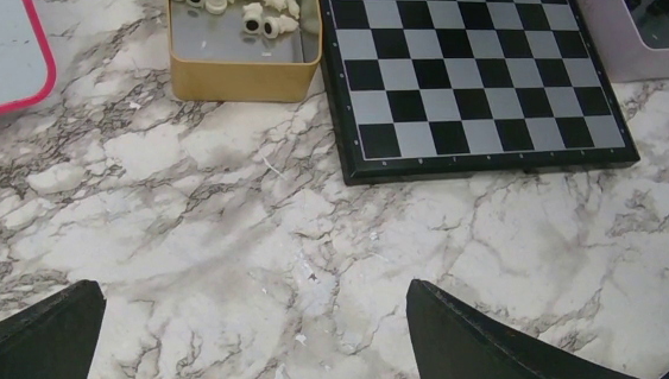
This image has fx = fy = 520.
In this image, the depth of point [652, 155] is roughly 531 mm.
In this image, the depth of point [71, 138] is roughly 375 mm.
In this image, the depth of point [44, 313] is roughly 105 mm.
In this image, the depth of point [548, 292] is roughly 437 mm.
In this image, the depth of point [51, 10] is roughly 413 mm.
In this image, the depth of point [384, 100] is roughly 447 mm.
